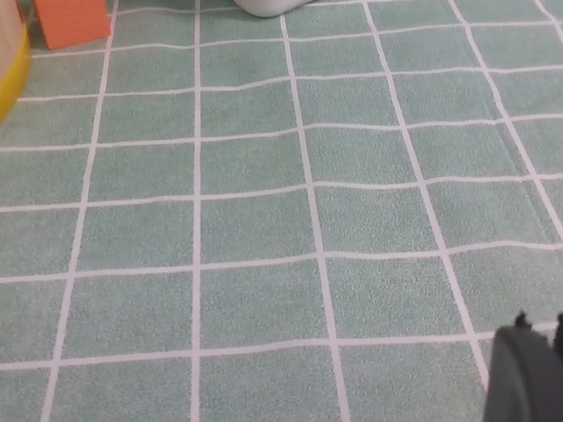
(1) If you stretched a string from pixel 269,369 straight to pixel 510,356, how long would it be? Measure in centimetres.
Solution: 16.4 centimeters.
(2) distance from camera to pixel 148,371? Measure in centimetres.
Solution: 25.7 centimeters.
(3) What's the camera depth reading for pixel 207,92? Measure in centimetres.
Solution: 37.2 centimeters.
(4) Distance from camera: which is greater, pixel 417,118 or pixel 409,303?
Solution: Pixel 417,118.
